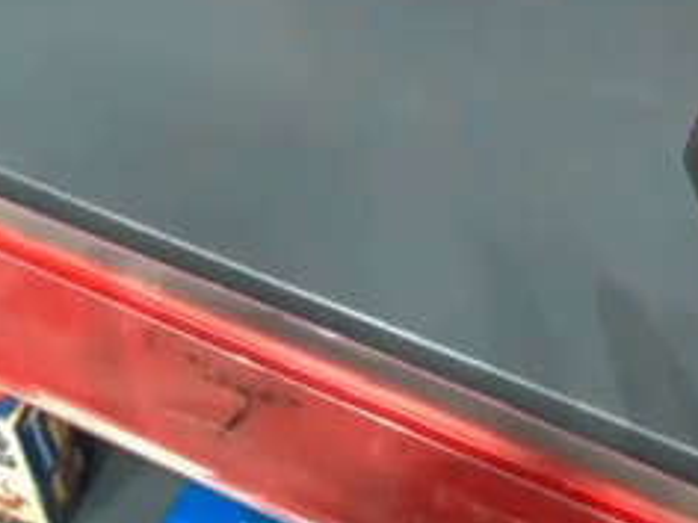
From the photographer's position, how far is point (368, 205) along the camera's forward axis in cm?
19.5

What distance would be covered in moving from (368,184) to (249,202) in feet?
0.080

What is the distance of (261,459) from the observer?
200mm

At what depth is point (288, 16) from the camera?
222 mm

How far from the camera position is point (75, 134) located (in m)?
0.200

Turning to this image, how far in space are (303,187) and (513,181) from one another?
4.3 cm

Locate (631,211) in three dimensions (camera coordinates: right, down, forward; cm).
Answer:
(5.6, -1.0, 20.0)

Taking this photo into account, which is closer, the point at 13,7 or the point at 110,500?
the point at 13,7

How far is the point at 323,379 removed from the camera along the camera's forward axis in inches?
7.16

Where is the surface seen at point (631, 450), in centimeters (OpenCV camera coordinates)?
(4.6, 3.1, 17.0)

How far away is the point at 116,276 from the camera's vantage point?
0.190 meters

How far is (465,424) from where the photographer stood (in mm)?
171

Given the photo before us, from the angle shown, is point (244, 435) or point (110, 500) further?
point (110, 500)

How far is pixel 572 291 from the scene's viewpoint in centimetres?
18.9

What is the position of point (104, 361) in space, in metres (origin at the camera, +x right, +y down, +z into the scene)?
(-0.051, 0.021, 0.202)

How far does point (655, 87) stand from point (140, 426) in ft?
0.441

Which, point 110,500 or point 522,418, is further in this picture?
point 110,500

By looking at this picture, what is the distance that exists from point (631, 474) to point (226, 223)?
85 millimetres

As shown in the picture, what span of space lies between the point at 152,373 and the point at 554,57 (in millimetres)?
113

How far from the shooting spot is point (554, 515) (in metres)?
0.180

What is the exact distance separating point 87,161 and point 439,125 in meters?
0.075
